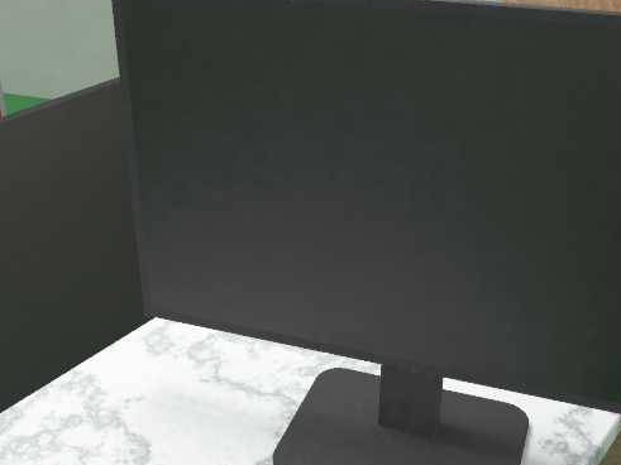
- Which of pixel x=320, y=374 or pixel x=139, y=95 is the shorter distance from the camera?
- pixel x=139, y=95
- Which of pixel x=57, y=327 or the monitor at pixel x=424, y=214 is the shorter distance from the camera?
- the monitor at pixel x=424, y=214
- Does pixel x=367, y=432 sit beyond the 200cm mark from the camera? Answer yes or no.
- no
- What's the range from the camera to pixel x=568, y=362 in centimetres?
- about 75.3cm
- Can you tell how far pixel x=430, y=458 is from the camera in centimetres?
- about 82.6cm
- Taking 200cm as the threshold, is pixel x=165, y=43 beyond it from the camera? Answer yes or no.
- no
